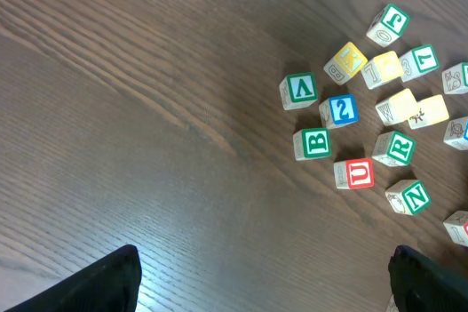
For my lab report, what is the width of the wooden block located at x=311, y=139?

Roughly 3.7 cm.

What's the camera depth reading for the wooden block located at x=311, y=139?

Roughly 29.7 cm.

